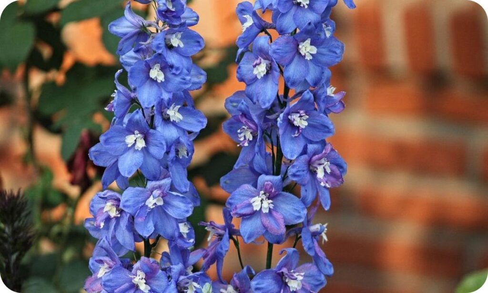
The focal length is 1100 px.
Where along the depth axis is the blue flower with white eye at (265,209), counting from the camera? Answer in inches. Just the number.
31.6

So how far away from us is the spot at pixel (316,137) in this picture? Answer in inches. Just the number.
32.0

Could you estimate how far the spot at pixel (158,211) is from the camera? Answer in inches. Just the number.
31.2

